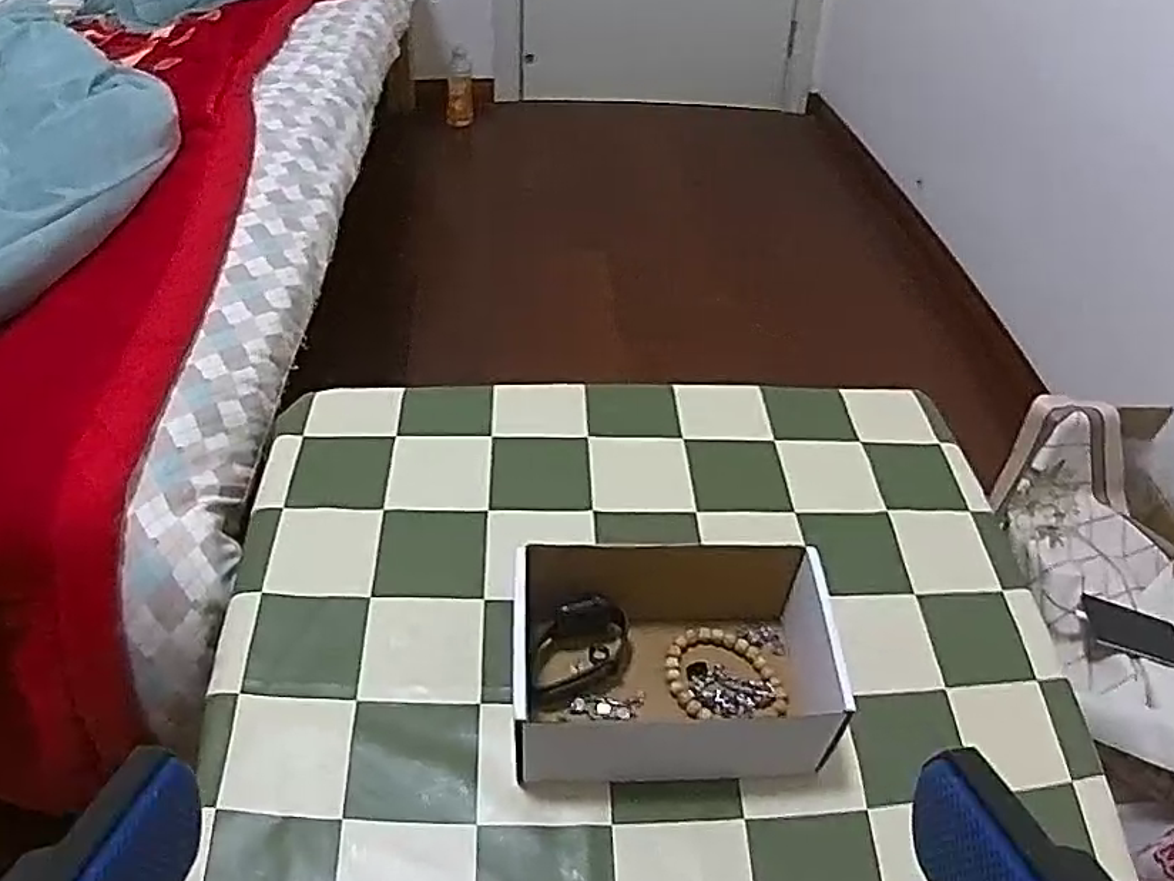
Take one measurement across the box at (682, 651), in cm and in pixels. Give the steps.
Physical size ≈ 14.2 cm
Edge pixels: (682, 546), (682, 780)
Apparent size = 780 - 546 = 234 px
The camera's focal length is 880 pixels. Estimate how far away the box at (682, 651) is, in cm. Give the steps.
Depth = focal length * physical size / apparent size = 880 * 14.2 / 234 = 53.4 cm
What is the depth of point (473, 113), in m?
2.33
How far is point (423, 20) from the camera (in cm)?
219.8
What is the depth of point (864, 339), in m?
1.60
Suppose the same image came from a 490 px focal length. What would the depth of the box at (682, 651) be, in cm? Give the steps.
Depth = focal length * physical size / apparent size = 490 * 14.2 / 234 = 29.7 cm
